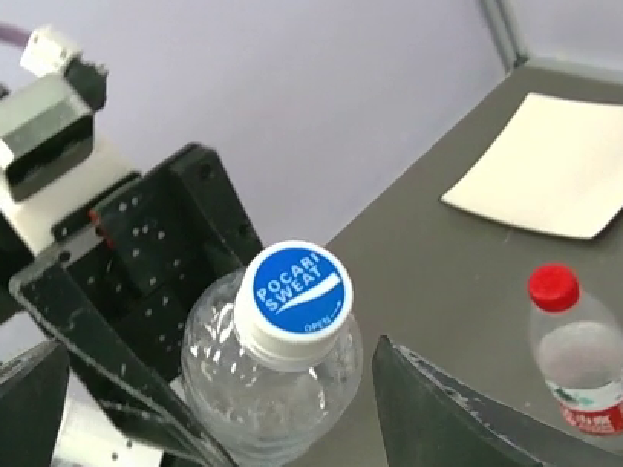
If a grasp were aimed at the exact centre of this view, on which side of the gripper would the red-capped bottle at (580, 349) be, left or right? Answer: right
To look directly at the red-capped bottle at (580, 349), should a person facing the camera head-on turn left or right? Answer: left
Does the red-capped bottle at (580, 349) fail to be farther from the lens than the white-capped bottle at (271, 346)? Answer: no
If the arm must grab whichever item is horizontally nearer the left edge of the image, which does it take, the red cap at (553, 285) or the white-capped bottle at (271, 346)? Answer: the white-capped bottle
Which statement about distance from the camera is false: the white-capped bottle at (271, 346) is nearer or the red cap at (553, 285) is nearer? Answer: the red cap is nearer
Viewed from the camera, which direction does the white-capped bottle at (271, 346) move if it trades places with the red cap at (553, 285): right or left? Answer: right
